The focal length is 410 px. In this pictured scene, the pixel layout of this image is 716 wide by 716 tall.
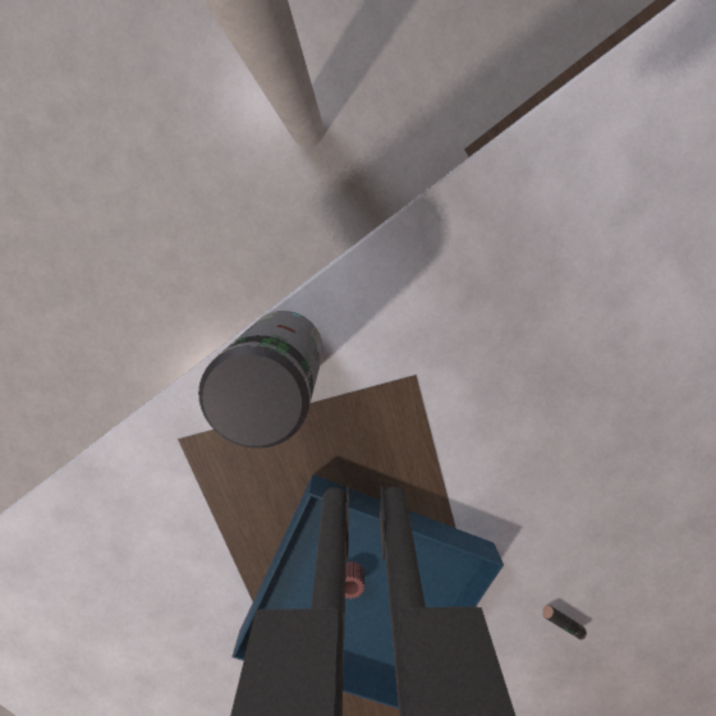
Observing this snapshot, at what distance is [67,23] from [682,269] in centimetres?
142.1

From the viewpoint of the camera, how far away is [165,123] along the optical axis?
1.085 meters

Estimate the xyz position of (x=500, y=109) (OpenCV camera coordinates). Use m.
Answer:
(0.376, -0.656, 1.081)

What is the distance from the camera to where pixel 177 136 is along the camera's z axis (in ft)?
3.588

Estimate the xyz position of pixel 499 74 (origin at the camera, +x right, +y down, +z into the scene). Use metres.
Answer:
(0.365, -0.731, 1.059)

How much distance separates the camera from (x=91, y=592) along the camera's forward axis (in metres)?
0.434

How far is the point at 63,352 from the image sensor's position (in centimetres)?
126.4

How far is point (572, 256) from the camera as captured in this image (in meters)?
0.338

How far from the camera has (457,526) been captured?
1.356 feet

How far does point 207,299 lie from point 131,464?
2.967ft

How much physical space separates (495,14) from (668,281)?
1.044 m

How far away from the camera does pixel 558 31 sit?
103.2 cm

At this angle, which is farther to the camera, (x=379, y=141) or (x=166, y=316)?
(x=166, y=316)

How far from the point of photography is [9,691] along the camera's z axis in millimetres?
475

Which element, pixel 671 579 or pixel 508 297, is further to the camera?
pixel 671 579

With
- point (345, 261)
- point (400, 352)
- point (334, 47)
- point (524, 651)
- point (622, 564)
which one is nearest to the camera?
point (345, 261)

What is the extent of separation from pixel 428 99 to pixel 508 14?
0.264 metres
